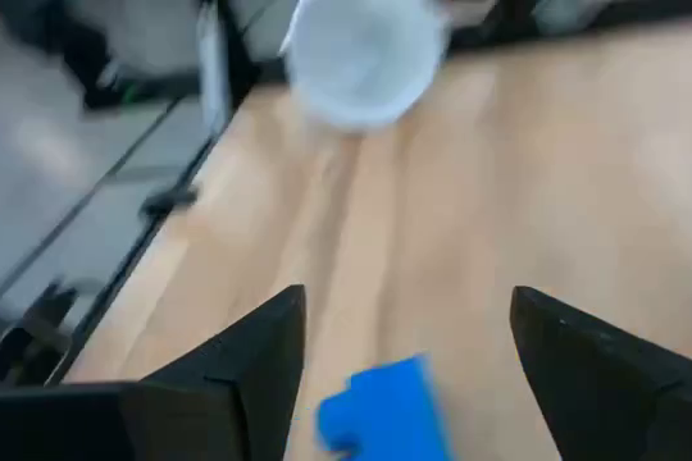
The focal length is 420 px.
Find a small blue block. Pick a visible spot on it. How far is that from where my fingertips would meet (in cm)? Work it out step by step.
Where the fingertips would meet: pixel (415, 302), depth ≈ 10.9 cm
Small blue block: pixel (378, 420), depth ≈ 19.0 cm
Ahead = object depth - fingertip depth = 19.0 - 10.9 = 8.1 cm
Right of the fingertips ≈ -0.9 cm
Down from the fingertips ≈ 6.8 cm
Total distance = √(ahead² + right² + down²) = √(8.1² + (-0.9)² + 6.8²) = 10.6 cm
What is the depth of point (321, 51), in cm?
42.0
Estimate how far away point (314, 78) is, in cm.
41.4
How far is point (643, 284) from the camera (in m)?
0.243
